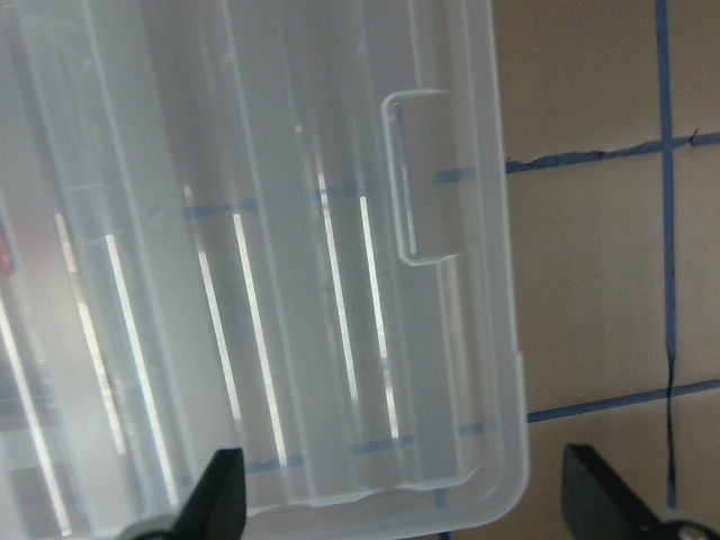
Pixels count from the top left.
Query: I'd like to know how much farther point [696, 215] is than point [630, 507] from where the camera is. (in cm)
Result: Behind point [630, 507], at a greater camera distance, sits point [696, 215], by 36.1 centimeters.
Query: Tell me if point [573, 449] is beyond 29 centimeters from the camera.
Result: No.
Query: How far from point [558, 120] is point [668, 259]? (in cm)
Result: The distance of point [668, 259] from point [558, 120] is about 16.9 centimeters.
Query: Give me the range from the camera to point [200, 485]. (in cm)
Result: From the lens, point [200, 485] is about 12.4 centimeters away.
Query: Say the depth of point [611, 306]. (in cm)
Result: The camera's distance to point [611, 306] comes out to 48.3 centimeters.
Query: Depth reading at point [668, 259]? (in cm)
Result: Relative to the camera, point [668, 259] sits at a depth of 48.0 centimeters.
